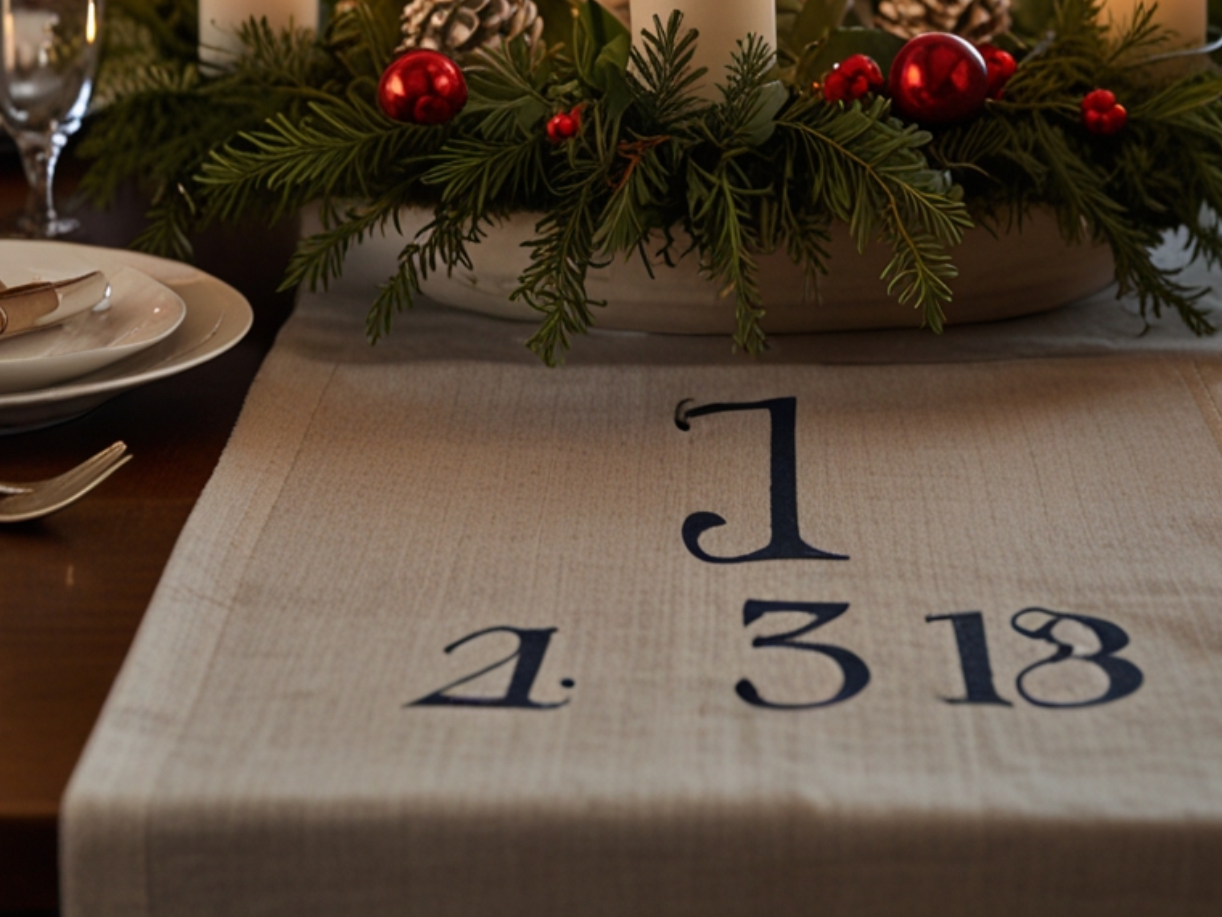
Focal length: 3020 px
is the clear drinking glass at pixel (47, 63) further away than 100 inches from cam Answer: No.
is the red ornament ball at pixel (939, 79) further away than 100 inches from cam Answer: No.
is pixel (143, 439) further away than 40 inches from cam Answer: Yes.
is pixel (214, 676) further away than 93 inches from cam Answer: No.
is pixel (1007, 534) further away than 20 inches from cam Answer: Yes.
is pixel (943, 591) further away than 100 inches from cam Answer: No.
